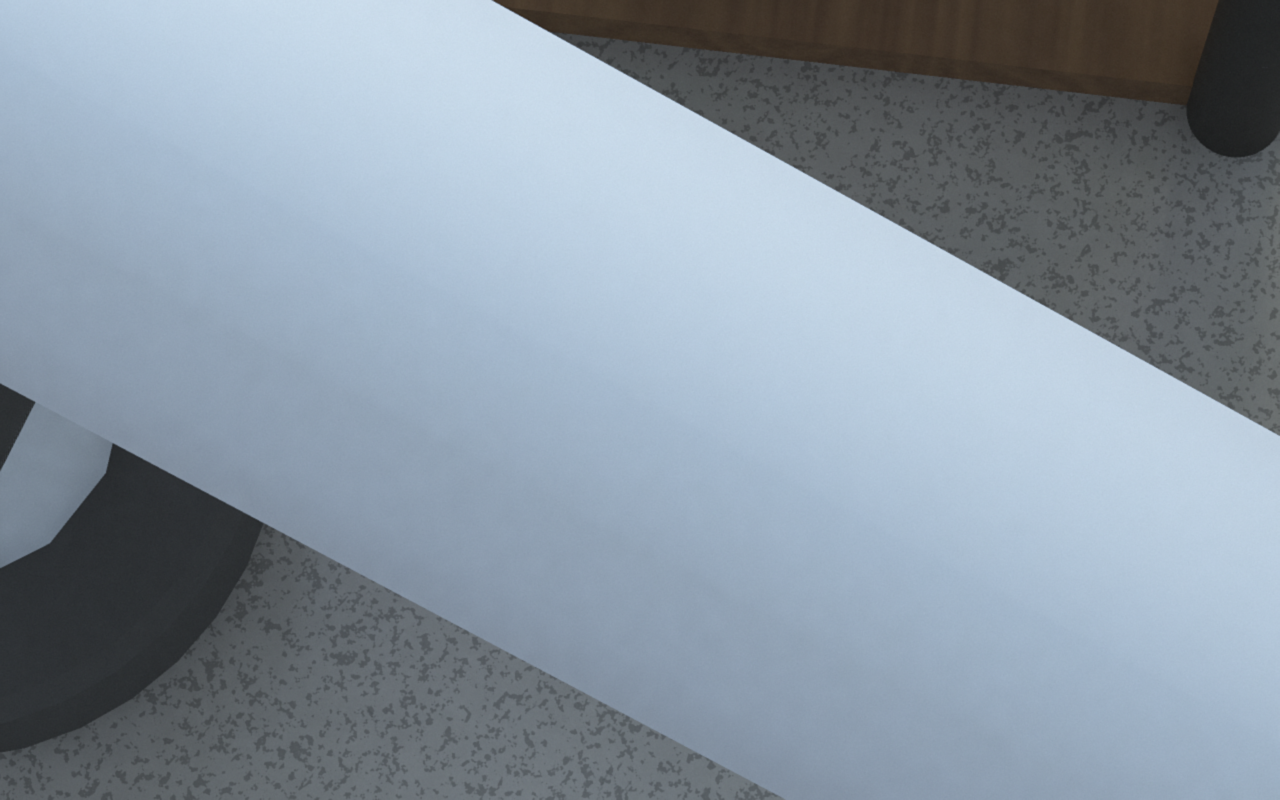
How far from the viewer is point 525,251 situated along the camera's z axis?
613 mm

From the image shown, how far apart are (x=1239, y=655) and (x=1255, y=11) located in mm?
286

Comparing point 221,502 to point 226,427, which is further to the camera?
point 221,502

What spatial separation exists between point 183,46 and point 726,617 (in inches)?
4.13

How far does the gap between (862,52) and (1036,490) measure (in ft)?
1.161

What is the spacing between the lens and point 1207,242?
0.967 meters

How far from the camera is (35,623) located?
2.997 feet

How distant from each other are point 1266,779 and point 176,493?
0.342 meters

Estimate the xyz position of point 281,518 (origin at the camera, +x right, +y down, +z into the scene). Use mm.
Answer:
(-49, 16, 635)

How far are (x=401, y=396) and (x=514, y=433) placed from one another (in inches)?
0.62

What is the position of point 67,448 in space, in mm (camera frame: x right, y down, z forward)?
(-109, 9, 887)

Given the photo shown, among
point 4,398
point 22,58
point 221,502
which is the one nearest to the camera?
point 22,58

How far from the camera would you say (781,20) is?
968 millimetres

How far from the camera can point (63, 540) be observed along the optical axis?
0.918 metres

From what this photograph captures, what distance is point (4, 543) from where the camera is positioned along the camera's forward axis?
35.53 inches

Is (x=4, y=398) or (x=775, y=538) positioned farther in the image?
(x=4, y=398)

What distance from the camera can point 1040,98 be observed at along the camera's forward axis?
97.6 cm

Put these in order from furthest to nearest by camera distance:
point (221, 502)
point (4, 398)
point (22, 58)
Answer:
point (221, 502) > point (4, 398) > point (22, 58)

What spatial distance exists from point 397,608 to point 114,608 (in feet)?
0.211

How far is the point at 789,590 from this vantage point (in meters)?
0.621

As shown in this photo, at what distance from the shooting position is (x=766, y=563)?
620mm

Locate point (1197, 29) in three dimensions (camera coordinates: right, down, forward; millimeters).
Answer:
(116, -77, 966)
